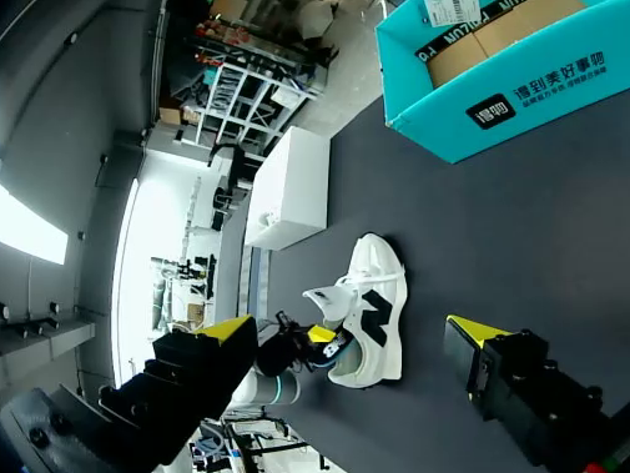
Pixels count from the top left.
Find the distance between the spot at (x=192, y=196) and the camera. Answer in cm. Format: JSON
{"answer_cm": 392.2}
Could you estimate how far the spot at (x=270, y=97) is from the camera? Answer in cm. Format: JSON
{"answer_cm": 384.4}
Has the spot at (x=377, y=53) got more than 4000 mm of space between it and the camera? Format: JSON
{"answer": false}
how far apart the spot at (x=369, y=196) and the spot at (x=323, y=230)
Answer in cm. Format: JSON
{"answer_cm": 20.5}
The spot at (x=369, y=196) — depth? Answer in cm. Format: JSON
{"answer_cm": 58.3}
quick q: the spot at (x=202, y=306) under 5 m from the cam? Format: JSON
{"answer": true}
